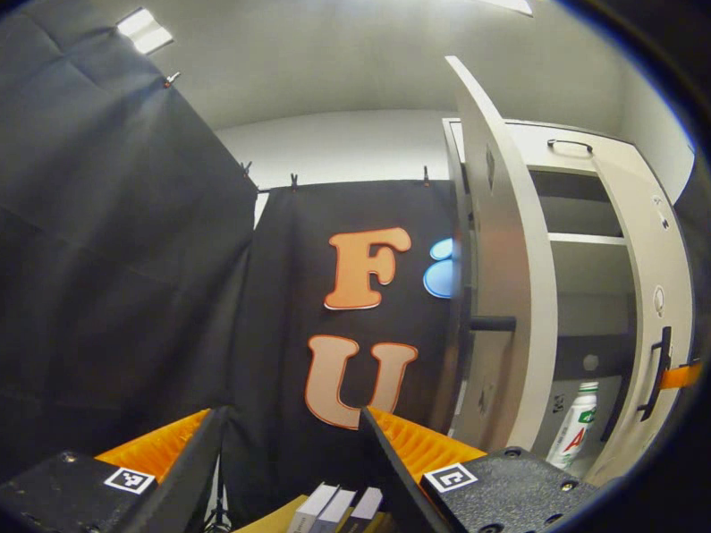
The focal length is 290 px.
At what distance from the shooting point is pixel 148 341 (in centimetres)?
45.7

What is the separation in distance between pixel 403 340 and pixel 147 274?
2.169 ft

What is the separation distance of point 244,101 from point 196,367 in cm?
175.0

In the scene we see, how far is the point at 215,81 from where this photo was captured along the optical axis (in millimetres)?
1237

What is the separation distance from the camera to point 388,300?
2.675 ft

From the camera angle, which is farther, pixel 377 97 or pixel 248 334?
pixel 377 97

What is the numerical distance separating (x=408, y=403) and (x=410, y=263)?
17.90 inches

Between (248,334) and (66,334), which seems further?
(248,334)

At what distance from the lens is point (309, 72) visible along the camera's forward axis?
1280 mm

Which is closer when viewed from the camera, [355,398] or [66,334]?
[66,334]

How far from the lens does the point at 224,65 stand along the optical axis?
3.690 feet

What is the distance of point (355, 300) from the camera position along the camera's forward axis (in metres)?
0.828

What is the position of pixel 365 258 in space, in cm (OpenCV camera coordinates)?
(3.1, -3.0, 88.6)

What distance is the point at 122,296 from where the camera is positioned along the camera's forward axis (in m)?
0.400

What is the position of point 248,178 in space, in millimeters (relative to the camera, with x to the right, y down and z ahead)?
(-396, -390, 992)

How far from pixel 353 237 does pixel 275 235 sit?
0.270 meters

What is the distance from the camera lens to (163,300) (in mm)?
516
